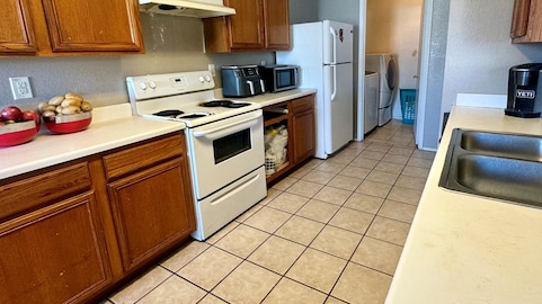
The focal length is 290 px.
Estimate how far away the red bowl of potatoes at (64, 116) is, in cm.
152.7
